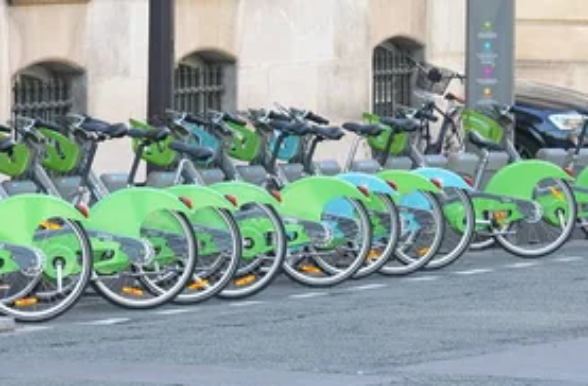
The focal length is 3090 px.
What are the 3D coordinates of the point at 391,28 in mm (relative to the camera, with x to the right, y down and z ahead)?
(906, -1526, 28675)

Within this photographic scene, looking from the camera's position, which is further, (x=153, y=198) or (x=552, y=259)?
(x=552, y=259)

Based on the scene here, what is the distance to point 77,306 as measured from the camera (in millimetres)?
16306

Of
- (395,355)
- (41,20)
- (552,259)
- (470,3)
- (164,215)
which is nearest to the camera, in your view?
(395,355)

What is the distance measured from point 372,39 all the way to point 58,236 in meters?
13.0

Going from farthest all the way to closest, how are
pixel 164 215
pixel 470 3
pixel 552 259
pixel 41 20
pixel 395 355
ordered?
pixel 470 3 > pixel 41 20 > pixel 552 259 > pixel 164 215 > pixel 395 355

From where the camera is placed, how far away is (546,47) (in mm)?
36060

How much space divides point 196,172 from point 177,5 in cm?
740

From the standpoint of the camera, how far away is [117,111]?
24.5m

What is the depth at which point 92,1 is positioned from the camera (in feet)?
79.0

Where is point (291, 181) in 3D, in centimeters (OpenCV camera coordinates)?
(-1, -7, 1812)

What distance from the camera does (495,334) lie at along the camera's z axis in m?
14.7

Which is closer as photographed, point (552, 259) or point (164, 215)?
point (164, 215)

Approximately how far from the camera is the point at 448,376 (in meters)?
12.9

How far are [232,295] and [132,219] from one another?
0.98 meters

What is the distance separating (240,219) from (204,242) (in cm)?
34

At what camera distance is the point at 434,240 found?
1823 cm

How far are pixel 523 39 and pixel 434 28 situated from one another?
6.82 meters

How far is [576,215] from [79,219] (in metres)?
4.86

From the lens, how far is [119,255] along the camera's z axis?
1584 centimetres

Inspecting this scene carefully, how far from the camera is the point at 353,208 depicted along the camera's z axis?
1754cm

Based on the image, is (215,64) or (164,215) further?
(215,64)

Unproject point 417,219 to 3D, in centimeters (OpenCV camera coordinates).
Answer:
(72, 16, 1814)
